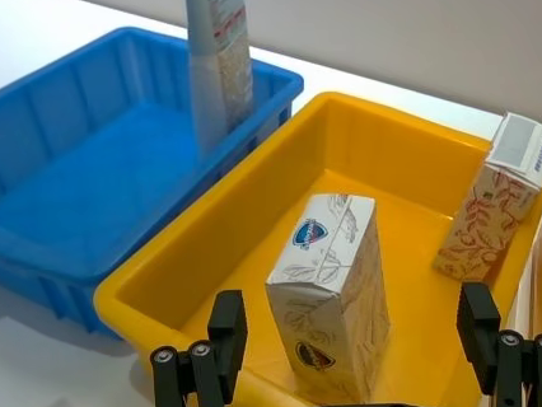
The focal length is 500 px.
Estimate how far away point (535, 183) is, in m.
0.271
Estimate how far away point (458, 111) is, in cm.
52.1
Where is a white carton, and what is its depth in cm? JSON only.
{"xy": [325, 279], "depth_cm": 20.5}
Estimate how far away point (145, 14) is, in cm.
61.7
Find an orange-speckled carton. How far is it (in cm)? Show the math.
Location: (487, 210)
Opposite edges: (461, 280), (537, 123)
Apparent span = sqrt((537 - 461)^2 + (280 - 123)^2) = 174 px
Physical span ≈ 11.1 cm
Depth = focal length * physical span / apparent span = 500 * 11.1 / 174 = 31.9 cm
